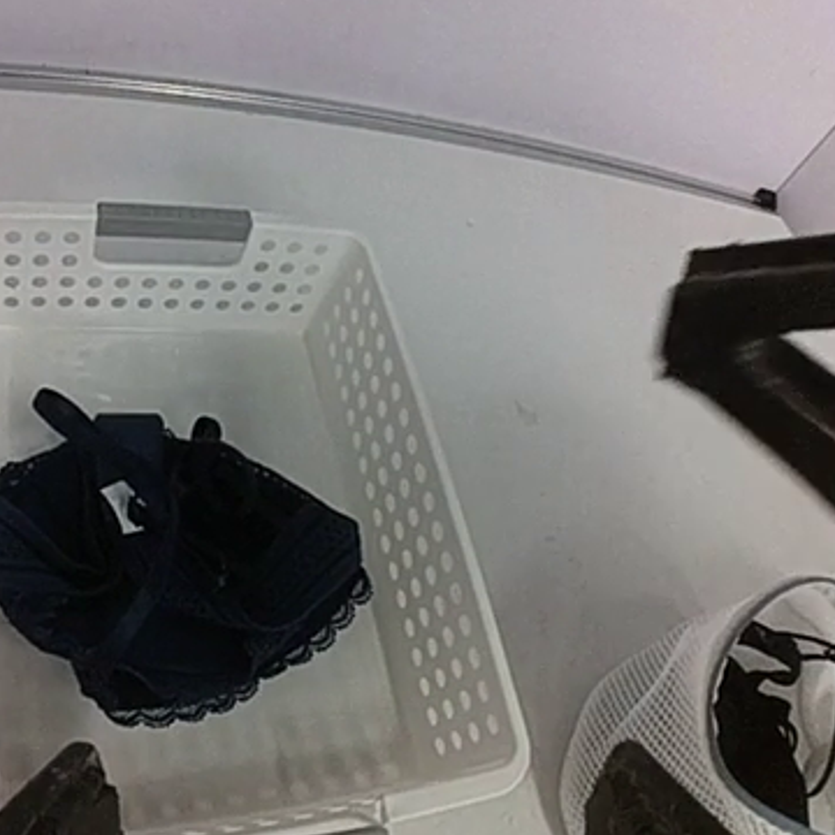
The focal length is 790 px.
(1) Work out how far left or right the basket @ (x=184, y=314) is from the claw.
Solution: Left by 9.9 cm
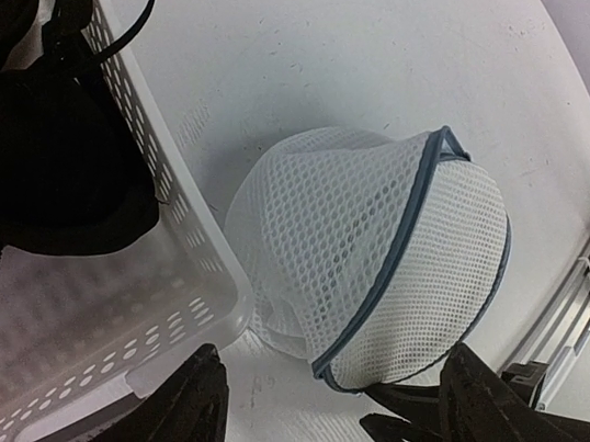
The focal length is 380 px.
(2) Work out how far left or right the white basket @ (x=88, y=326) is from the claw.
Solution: Left by 14.4 cm
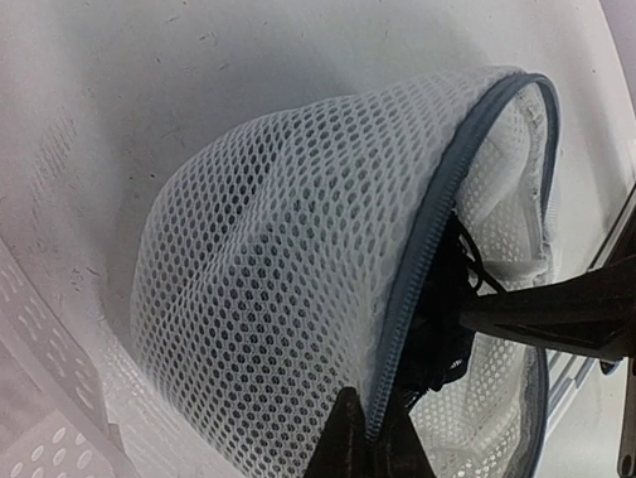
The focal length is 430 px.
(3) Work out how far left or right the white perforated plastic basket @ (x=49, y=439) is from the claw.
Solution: Left by 14.8 cm
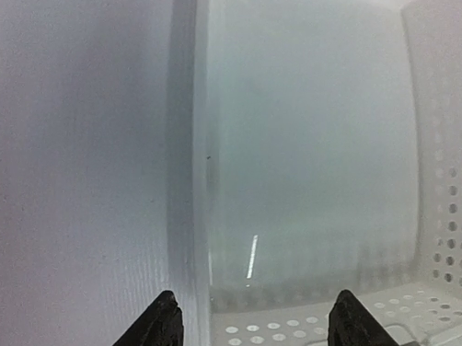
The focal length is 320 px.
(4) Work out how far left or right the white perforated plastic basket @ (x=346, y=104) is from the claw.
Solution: Right by 7.1 cm
